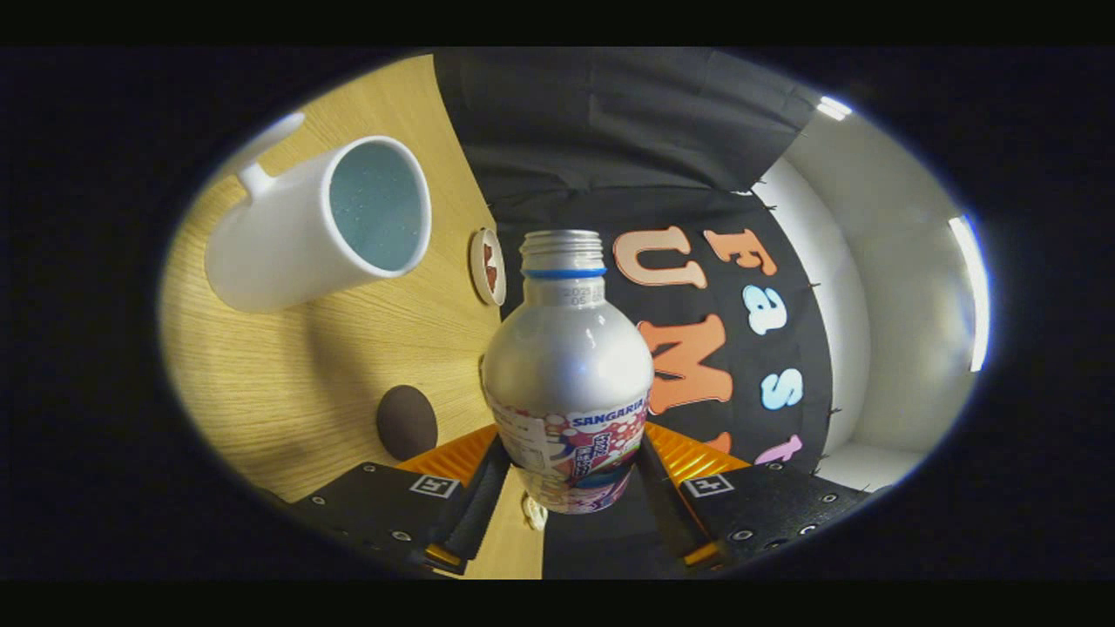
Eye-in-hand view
The breadth of the bottle at pixel column 567, row 371 is about 6 cm.
Out of the dark coaster at pixel column 404, row 414 and the bottle at pixel column 567, row 371, closest to the camera is the bottle.
